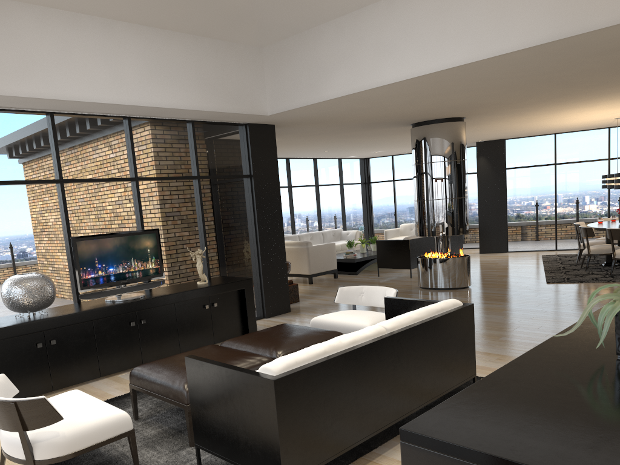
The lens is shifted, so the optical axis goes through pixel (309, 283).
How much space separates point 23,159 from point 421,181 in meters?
5.79

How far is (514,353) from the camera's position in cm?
519

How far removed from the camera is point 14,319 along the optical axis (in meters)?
5.00

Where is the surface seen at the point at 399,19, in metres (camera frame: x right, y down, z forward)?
(0.88, -2.62, 5.29)

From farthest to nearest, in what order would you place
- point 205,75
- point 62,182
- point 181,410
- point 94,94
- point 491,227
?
point 491,227
point 205,75
point 62,182
point 94,94
point 181,410

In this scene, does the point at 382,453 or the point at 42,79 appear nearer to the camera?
the point at 382,453

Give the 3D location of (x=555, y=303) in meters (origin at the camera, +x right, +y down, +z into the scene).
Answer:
(3.30, 0.27, 7.19)

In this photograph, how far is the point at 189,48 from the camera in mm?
5969

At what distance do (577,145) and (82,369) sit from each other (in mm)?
11632

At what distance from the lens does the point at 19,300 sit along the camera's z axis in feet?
16.0

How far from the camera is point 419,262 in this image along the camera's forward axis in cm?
906

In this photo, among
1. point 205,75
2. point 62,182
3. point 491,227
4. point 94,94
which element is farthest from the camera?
point 491,227

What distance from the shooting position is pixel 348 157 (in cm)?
1451

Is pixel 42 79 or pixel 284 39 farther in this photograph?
pixel 284 39

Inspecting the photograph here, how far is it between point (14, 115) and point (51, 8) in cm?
111

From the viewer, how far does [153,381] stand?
3.89 m

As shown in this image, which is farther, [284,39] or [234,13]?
[284,39]

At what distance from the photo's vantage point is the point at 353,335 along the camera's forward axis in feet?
10.5

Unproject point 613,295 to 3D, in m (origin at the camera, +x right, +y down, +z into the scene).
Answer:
(0.92, 0.03, 1.61)

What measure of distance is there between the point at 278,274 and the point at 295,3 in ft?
11.8

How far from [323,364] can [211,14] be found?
14.8 ft

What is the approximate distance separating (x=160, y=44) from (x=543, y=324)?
5276mm

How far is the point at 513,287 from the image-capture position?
8.59m
